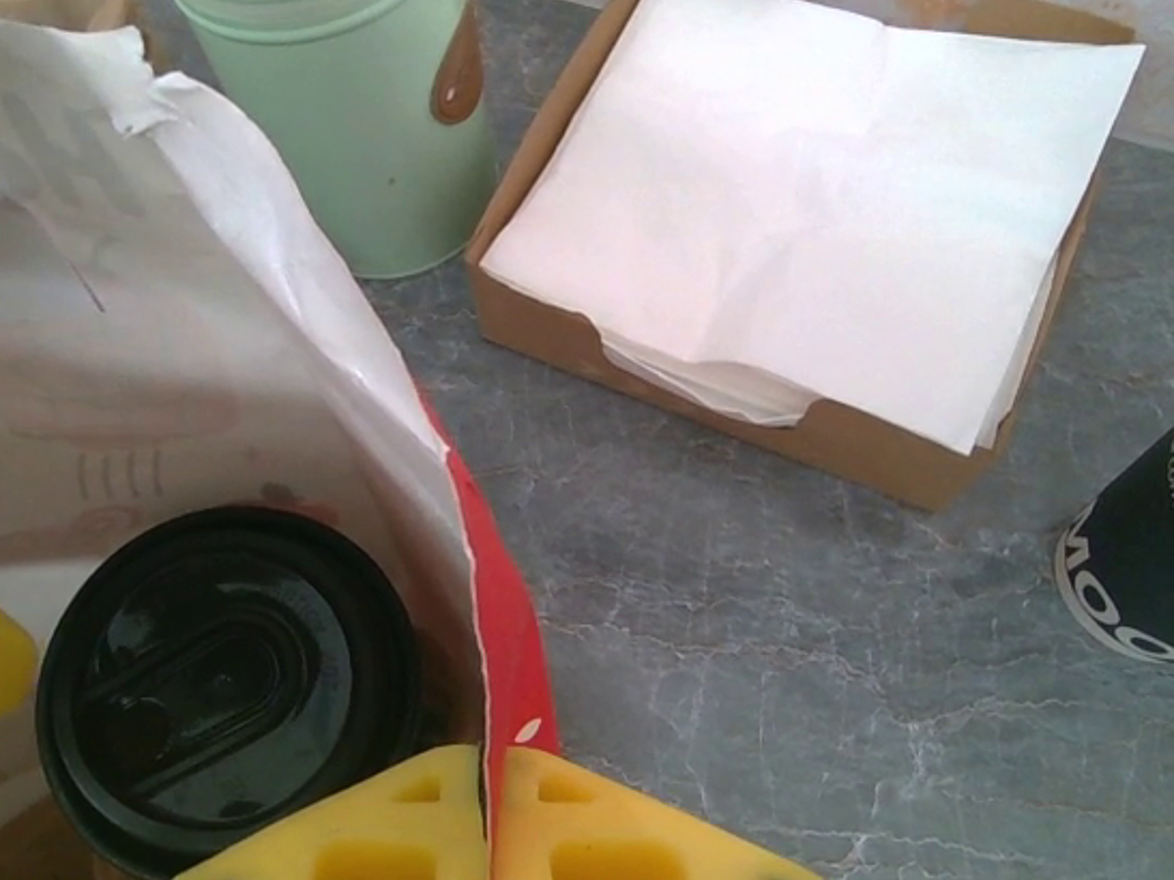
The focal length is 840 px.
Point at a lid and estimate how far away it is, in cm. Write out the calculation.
Position in the image: (232, 675)
Edges: (43, 763), (392, 587)
Size in pixels = √((392 - 43)² + (763 - 587)²) = 391 px
Real size ≈ 7.7 cm
Distance from the camera = focal length × real size / size in pixels = 840 × 7.7 / 391 = 16.5 cm
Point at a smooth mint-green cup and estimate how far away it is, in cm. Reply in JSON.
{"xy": [350, 61], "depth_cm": 29.1}
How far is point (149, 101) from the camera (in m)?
0.096
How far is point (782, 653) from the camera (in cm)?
31.5
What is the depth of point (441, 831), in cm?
7.2
